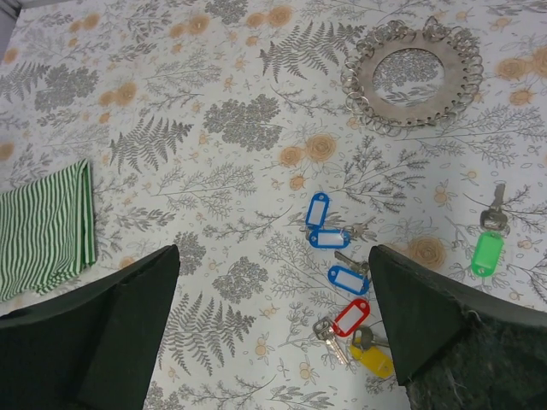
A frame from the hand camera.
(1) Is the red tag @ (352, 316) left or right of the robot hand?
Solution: right
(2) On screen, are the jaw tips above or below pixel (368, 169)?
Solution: below
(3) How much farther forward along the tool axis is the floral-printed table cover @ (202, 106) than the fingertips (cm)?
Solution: approximately 37.0 centimetres
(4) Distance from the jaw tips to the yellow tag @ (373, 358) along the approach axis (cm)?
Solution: approximately 2.4 centimetres
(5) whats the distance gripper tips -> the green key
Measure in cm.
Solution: approximately 29.9 centimetres
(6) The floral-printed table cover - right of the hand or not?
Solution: no
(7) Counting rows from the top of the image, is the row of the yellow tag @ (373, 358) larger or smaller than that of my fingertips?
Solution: larger
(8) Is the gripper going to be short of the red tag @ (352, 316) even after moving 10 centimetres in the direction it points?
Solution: no
